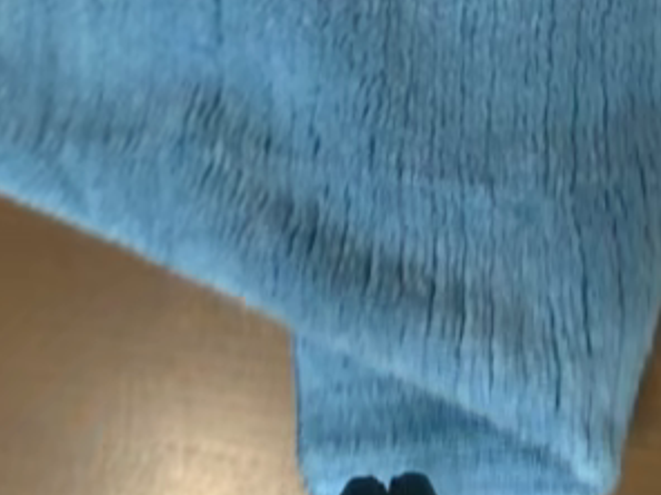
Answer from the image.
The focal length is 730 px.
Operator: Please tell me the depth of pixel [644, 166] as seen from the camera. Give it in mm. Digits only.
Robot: 164
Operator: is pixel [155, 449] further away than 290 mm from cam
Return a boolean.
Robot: false
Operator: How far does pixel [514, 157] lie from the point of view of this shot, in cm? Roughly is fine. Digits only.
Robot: 18
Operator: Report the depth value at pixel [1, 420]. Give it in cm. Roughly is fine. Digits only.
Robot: 23
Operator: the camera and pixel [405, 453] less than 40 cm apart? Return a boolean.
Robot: true
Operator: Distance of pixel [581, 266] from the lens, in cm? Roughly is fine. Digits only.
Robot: 16
